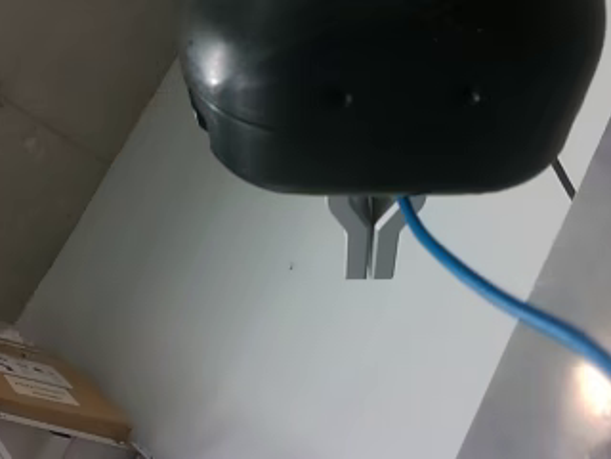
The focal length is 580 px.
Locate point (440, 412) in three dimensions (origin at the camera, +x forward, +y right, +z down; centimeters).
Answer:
(95.2, 22.4, 30.4)

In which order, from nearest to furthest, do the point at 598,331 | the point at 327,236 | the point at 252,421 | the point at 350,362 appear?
the point at 598,331 → the point at 350,362 → the point at 252,421 → the point at 327,236

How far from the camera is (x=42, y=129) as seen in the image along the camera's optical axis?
6.683 ft

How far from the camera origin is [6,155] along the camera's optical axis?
1.978 metres

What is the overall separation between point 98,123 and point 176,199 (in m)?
0.567

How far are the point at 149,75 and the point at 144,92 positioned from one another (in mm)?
69

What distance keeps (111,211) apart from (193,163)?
398 millimetres

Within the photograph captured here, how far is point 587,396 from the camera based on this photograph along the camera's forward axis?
22.3 centimetres

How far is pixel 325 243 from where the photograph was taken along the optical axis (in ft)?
4.321

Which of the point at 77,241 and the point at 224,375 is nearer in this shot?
the point at 224,375

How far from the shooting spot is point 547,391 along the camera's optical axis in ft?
0.766

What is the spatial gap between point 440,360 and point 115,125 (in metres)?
1.650

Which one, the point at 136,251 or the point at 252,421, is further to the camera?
the point at 136,251

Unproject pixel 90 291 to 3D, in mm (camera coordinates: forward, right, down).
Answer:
(1876, -685, 199)

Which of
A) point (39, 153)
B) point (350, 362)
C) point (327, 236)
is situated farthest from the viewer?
point (39, 153)

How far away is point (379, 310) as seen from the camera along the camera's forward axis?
1129 mm

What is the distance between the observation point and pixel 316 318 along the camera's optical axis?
1.231 meters

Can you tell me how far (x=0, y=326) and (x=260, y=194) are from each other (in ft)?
2.986

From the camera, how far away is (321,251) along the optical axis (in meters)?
1.315

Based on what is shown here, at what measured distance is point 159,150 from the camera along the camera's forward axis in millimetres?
2044

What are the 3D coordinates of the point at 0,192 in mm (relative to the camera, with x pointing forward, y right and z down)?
(1989, -1019, -124)

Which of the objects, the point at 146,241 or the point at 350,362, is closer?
the point at 350,362

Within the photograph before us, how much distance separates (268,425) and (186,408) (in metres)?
0.265
